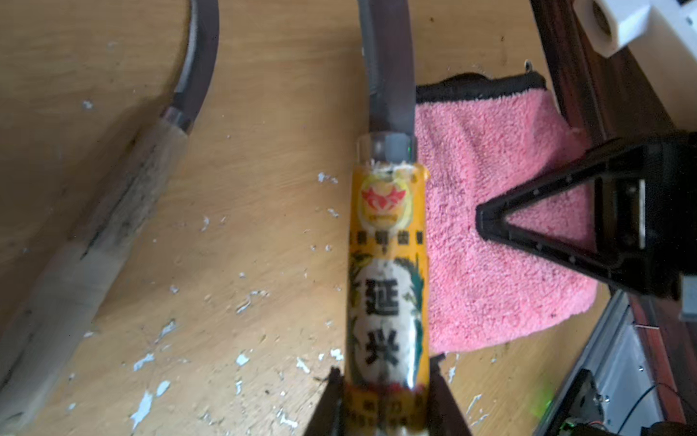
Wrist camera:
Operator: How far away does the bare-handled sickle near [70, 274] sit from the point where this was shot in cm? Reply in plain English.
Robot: Looks like 15.6 centimeters.
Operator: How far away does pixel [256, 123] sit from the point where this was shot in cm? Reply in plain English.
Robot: Looks like 21.3 centimeters.
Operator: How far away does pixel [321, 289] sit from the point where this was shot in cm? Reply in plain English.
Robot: Looks like 22.6 centimeters.
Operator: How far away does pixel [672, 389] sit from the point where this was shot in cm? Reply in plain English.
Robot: Looks like 51.6 centimeters.
